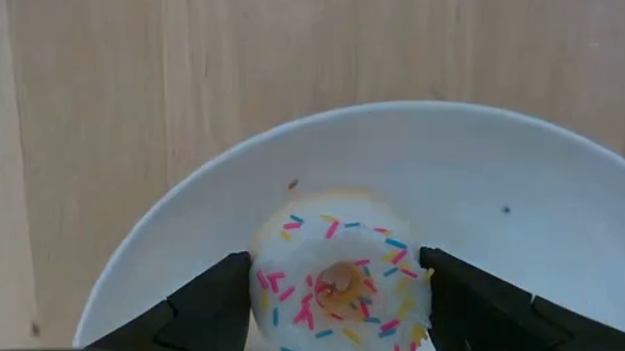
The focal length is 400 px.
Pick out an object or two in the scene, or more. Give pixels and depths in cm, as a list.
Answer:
- tiny white-iced donut [342, 296]: 9.9 cm

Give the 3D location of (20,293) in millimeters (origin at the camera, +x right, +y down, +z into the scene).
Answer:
(-95, 39, 123)

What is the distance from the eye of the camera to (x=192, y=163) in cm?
11.9

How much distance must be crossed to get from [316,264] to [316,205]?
0.55 inches

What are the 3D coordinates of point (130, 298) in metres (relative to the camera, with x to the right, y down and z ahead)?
(-0.052, 0.035, 0.110)

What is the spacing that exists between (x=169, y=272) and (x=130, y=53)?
6.5cm

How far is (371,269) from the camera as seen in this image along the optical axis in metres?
0.09

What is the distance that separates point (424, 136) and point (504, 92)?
0.099ft

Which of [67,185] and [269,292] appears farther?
[67,185]

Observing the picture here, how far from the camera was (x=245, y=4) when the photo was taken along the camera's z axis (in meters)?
0.11

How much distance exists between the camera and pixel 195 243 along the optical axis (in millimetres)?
115

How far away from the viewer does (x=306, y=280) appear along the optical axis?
93mm

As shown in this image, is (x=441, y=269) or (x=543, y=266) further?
(x=543, y=266)

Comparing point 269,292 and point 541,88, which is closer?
point 269,292

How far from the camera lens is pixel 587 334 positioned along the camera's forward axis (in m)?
0.06

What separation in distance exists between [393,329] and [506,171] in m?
0.06

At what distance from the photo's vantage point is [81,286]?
0.12 metres

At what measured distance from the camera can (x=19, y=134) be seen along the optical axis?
11.7 centimetres
